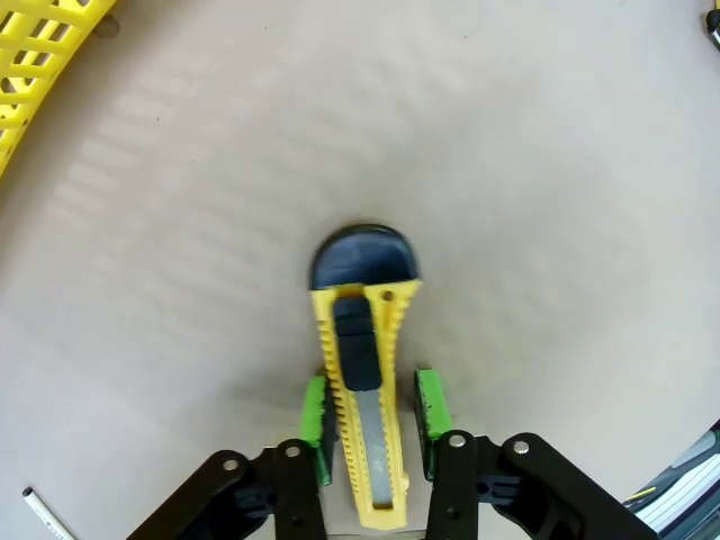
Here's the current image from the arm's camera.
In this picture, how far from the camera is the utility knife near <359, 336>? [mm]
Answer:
128 millimeters
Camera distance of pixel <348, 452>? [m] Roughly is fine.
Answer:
0.14 meters
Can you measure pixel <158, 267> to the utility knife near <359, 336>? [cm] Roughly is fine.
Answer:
8 centimeters
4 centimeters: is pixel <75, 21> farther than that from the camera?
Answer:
Yes
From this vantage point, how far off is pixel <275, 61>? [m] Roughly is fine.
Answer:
0.12 meters
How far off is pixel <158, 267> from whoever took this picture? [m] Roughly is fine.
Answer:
0.14 meters
